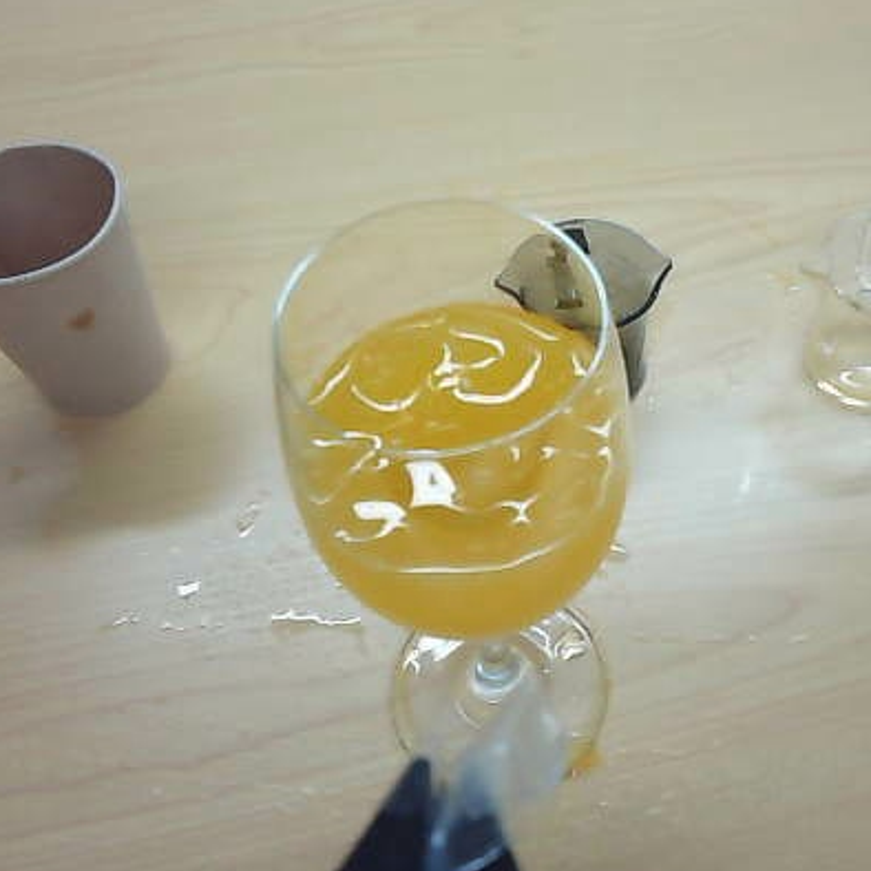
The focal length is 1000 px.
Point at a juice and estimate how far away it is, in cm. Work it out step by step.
Location: (463, 467)
Opposite edges: (294, 476), (625, 465)
Size in pixels = sqrt((625 - 294)**2 + (476 - 465)**2) = 331 px
True size ~ 7.3 cm
Distance from the camera = focal length * true size / size in pixels = 1000 * 7.3 / 331 = 22.1 cm
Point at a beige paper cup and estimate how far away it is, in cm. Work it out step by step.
Location: (60, 295)
Opposite edges: (3, 148), (75, 415)
Size in pixels = sqrt((75 - 3)**2 + (415 - 148)**2) = 277 px
True size ~ 10.8 cm
Distance from the camera = focal length * true size / size in pixels = 1000 * 10.8 / 277 = 39.0 cm
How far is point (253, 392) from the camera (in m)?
0.43
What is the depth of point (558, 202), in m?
0.49
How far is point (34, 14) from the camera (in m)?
0.59
